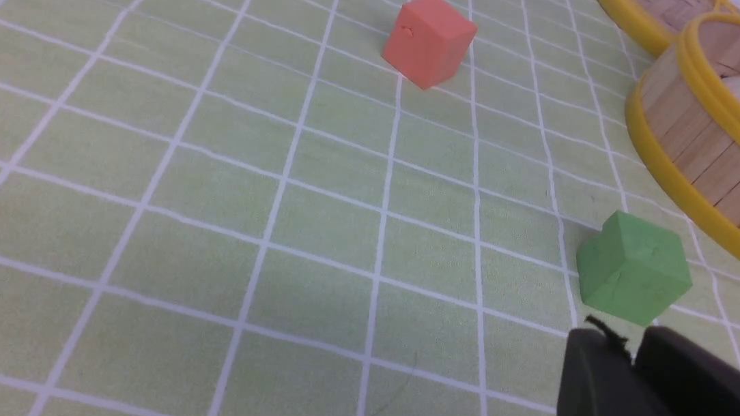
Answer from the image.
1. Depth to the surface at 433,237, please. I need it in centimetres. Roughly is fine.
29 centimetres
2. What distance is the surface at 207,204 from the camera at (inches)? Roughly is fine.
10 inches
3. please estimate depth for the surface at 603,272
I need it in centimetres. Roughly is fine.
29 centimetres
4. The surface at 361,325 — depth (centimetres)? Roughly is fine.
24 centimetres
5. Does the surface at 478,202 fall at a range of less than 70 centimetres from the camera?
Yep
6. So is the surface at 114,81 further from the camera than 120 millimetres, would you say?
Yep
